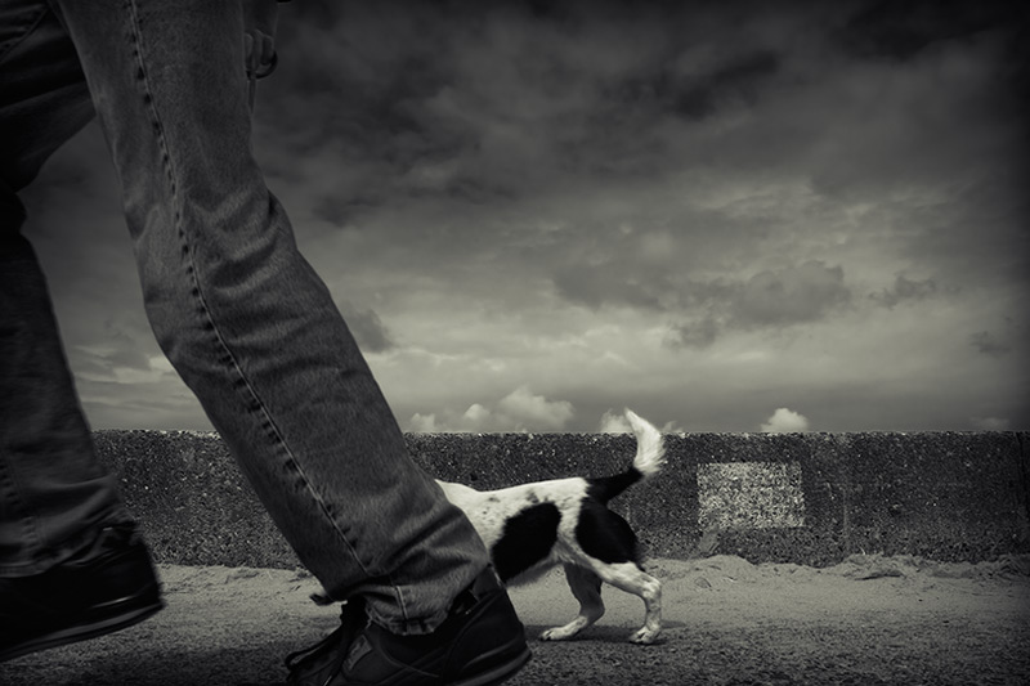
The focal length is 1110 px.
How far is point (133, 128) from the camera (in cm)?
94.8
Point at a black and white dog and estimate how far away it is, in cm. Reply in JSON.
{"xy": [572, 536], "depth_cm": 175.9}
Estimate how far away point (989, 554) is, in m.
2.173
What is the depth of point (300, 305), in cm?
94.8
